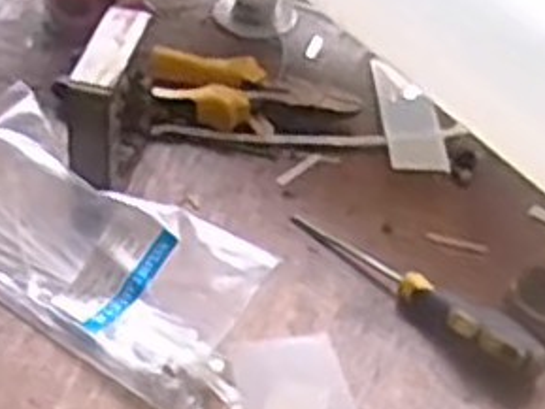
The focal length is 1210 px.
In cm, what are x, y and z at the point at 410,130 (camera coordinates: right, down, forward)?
(7.2, -3.8, 64.5)

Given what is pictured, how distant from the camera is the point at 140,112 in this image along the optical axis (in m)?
0.623

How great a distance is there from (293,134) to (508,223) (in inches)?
4.77

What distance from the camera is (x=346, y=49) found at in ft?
2.351

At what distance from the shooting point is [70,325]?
0.527m

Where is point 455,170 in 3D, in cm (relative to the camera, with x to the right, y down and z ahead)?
(9.4, -1.7, 62.9)

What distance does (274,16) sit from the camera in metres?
0.723

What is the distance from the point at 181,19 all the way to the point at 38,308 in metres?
0.257

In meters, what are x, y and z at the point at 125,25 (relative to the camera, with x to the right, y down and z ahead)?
(-0.069, -0.083, 0.574)

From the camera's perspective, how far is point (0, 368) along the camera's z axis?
0.510m

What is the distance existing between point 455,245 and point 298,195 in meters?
0.082

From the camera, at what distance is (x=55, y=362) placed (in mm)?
516

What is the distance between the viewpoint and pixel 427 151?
24.97 inches

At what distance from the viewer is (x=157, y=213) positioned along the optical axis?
21.47 inches

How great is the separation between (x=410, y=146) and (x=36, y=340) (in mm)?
226

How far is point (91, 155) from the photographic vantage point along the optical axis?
1.816ft
